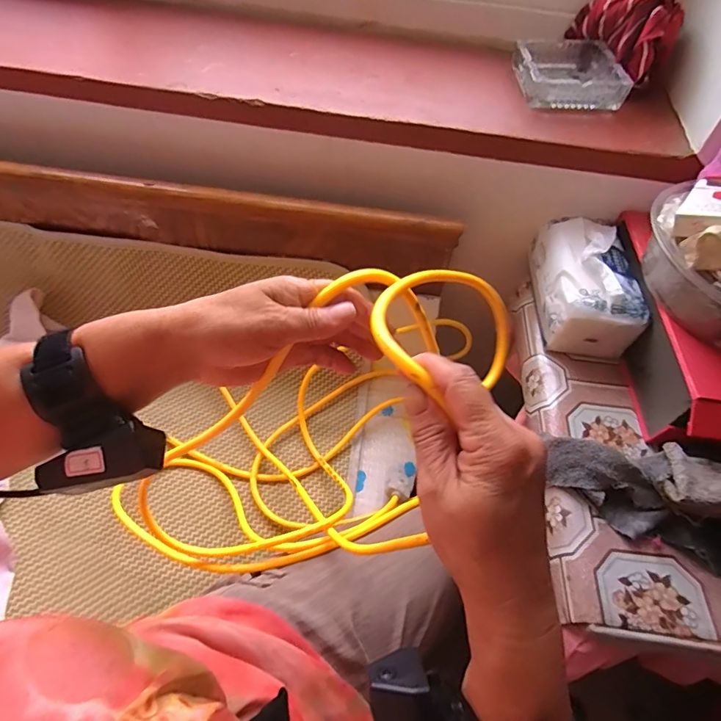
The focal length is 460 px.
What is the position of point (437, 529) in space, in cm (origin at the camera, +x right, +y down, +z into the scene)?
(3.7, 8.2, 22.3)

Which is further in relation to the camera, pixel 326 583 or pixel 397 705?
pixel 326 583

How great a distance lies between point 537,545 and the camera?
216 millimetres

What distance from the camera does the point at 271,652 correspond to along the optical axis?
37.6 centimetres

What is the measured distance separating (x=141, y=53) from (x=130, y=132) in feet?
0.320

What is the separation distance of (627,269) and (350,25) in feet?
1.617

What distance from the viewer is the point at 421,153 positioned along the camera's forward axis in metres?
0.559

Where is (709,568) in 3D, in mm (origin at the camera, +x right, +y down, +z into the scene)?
(305, 182, 402)

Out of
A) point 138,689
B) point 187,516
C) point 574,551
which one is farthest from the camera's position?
point 187,516

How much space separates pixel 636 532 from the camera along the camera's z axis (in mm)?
413

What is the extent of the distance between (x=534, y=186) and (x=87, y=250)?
597mm

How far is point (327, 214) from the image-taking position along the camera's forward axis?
0.563 metres

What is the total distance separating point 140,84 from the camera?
1.771 feet

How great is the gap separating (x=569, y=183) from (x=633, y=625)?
18.21 inches

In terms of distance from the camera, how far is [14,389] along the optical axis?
26.4 cm

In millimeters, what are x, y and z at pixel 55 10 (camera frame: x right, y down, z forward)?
(-415, -476, 626)

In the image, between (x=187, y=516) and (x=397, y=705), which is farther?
(x=187, y=516)

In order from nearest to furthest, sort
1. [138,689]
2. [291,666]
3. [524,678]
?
[524,678], [138,689], [291,666]

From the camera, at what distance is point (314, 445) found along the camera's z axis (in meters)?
0.609

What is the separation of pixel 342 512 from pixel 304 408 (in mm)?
189

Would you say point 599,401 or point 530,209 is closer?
point 599,401

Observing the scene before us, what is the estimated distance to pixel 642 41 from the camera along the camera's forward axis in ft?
1.699

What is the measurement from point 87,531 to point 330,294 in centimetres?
45.5
